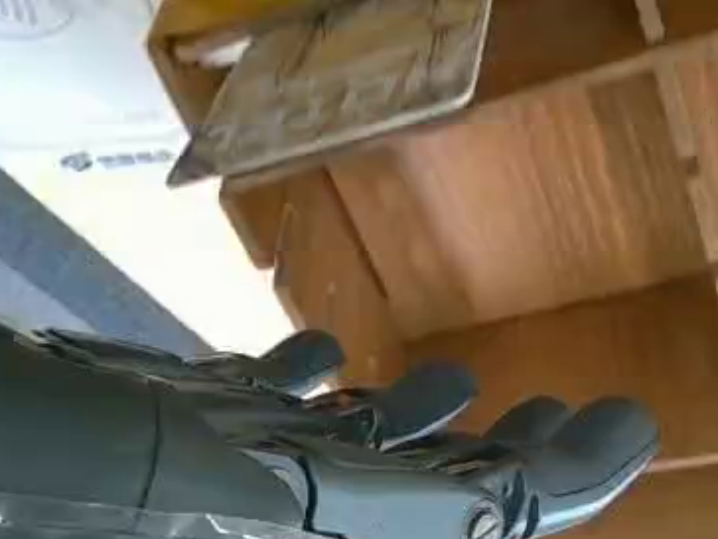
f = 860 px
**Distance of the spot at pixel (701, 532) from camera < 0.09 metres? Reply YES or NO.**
NO

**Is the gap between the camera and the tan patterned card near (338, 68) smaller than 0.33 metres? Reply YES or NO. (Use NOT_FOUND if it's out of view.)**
YES

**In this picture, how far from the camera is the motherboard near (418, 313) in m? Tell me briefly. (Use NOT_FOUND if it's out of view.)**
NOT_FOUND

